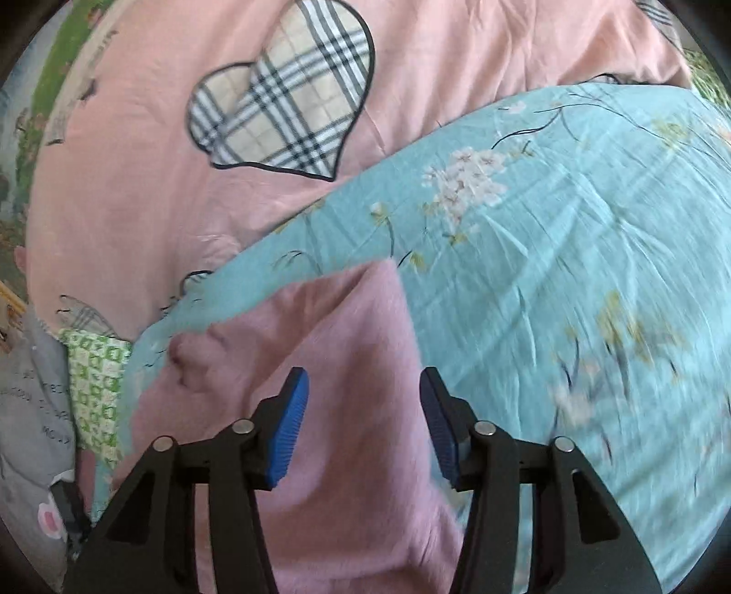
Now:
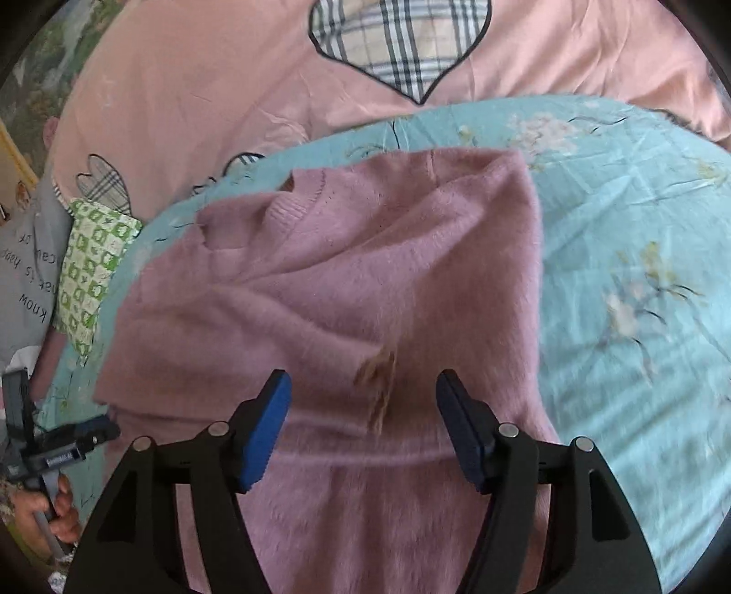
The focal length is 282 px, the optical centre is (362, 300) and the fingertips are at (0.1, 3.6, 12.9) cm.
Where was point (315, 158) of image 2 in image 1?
[248, 274]
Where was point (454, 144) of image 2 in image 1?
[368, 231]
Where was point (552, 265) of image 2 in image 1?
[485, 372]
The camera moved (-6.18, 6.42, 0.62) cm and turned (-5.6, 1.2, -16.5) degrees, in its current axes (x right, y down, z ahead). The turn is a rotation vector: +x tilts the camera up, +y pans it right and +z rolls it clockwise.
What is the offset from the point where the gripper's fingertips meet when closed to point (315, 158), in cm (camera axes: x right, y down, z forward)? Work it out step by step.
In image 1: (248, 274)
Lens distortion: large, but it mostly cancels out here
With the camera's turn undone = (248, 274) rotated by (5.6, -1.2, 16.5) degrees = (255, 213)
Parallax in x = 255 - 315 = -60 px
Pixels from centre = 255 - 362 = -107 px
Depth = (focal length × move right - pixels from centre × move ahead) / parallax = (282 × (-6.18) - (-107) × 0.62) / (-60) = (-1742.76 - (-66.34)) / (-60) = -1676.42 / (-60) = 27.9 cm
Right of the camera ≈ -5.2 cm
Down from the camera ≈ -15.7 cm
Offset = (right, down, depth) - fingertips = (-5.2, -15.7, 27.9) - (0.1, 3.6, 12.9) = (-5.3, -19.3, 15.0) cm
Between the fingers? no
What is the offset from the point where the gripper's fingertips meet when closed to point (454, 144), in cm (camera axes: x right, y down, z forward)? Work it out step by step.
In image 1: (368, 231)
Lens distortion: too large to triangulate
Depth by eye ≈ 21.2 cm
Right of the camera ≈ 8.2 cm
Down from the camera ≈ -13.8 cm
Offset = (right, down, depth) - fingertips = (8.2, -13.8, 21.2) - (0.1, 3.6, 12.9) = (8.1, -17.4, 8.3) cm
Between the fingers? no
